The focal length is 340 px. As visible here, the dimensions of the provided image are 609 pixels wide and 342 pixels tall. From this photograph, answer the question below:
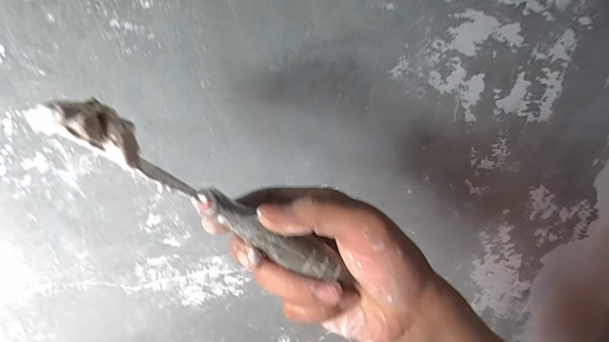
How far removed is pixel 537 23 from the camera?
1.189 feet

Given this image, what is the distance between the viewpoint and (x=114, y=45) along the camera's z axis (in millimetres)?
296

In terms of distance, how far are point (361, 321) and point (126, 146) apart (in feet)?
0.570

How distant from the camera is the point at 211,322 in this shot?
1.365 ft

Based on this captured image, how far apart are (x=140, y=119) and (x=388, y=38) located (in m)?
0.252

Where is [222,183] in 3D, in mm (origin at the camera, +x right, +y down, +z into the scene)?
(-86, 13, 358)

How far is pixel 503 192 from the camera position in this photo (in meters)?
0.436

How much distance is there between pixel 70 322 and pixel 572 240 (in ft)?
2.196

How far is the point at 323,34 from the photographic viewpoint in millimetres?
326

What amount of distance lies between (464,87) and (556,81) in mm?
117

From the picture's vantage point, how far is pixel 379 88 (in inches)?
13.92

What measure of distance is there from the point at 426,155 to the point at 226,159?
226 millimetres

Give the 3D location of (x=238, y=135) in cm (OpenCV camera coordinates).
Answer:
(-6.6, -3.6, 34.3)

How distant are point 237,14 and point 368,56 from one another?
0.132m

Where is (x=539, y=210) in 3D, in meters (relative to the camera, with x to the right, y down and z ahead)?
(0.322, 0.054, 0.466)

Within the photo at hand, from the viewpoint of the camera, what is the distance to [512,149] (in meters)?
0.417

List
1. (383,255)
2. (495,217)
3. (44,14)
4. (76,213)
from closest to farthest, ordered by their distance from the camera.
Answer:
(383,255) < (44,14) < (76,213) < (495,217)

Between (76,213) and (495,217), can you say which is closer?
(76,213)

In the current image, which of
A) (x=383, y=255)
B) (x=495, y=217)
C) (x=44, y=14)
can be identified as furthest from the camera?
(x=495, y=217)

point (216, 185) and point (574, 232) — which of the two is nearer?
point (216, 185)

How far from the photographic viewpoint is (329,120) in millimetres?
357

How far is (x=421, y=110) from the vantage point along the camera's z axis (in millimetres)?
375

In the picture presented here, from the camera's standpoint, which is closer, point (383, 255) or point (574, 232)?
point (383, 255)
